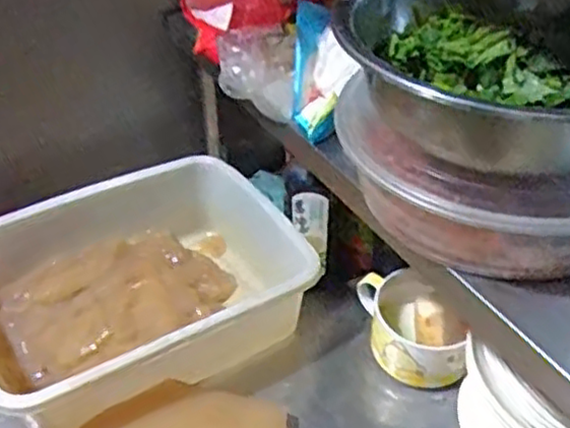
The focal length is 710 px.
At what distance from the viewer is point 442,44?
59.4 cm

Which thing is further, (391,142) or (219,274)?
(219,274)

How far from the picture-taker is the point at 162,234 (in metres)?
1.014

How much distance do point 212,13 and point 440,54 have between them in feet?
0.968

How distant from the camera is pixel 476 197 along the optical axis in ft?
1.748

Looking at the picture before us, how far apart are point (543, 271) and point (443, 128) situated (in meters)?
0.133

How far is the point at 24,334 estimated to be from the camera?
2.836 feet

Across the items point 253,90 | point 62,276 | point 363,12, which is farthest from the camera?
point 62,276

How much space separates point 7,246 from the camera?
909 mm

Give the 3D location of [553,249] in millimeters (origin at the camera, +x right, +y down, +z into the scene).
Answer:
(198, 26, 516)

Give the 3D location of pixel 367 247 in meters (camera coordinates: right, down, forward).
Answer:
(0.110, 0.045, 0.945)

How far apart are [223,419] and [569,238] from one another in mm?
436

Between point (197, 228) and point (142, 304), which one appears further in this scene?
point (197, 228)

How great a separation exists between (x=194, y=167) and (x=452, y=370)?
45.5 centimetres

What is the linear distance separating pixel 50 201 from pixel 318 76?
415 millimetres

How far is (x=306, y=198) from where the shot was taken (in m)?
0.894

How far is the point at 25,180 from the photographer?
3.316ft

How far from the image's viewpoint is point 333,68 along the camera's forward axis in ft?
2.391

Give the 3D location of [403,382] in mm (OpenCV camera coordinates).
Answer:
(142, 202, 836)

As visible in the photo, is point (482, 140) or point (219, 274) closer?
point (482, 140)

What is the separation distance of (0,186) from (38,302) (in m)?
0.188

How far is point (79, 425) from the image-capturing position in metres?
0.755

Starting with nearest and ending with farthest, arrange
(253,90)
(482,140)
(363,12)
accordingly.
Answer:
(482,140) < (363,12) < (253,90)
